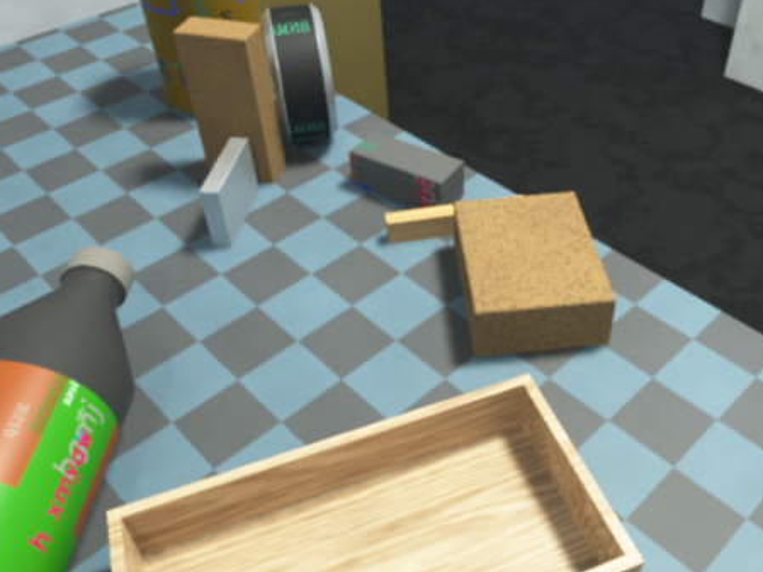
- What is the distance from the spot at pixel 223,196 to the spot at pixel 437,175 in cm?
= 11.9
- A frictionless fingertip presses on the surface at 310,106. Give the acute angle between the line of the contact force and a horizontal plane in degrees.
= 1
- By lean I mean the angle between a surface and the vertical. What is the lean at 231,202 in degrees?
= 0
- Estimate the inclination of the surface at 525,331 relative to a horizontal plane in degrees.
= 90
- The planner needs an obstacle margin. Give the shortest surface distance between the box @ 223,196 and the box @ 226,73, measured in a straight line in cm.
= 0.9
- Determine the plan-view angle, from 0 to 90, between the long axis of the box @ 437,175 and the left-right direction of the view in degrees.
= 35
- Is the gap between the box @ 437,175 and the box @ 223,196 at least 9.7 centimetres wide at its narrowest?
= No.
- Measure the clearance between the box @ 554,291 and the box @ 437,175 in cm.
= 2.5
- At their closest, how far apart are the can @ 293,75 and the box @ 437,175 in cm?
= 2.5
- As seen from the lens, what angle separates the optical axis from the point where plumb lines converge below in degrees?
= 47
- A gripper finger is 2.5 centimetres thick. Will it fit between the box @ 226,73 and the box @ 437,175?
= Yes.
